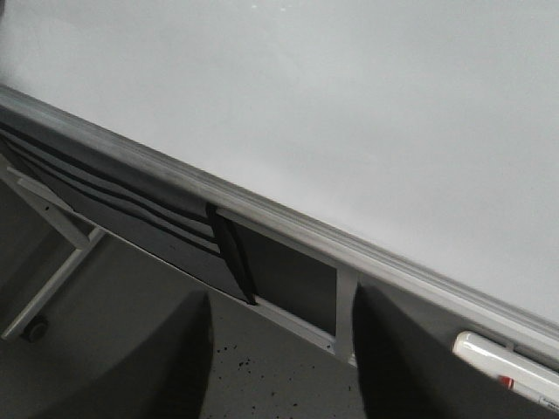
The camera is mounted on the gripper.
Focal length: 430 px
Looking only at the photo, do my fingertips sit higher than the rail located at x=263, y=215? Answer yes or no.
No
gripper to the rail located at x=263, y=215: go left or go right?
Left
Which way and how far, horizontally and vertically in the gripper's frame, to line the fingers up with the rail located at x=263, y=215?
0.4 in left / 1.5 in down
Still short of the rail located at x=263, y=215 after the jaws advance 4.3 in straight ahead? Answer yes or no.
Yes
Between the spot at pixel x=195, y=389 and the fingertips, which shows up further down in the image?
The spot at pixel x=195, y=389
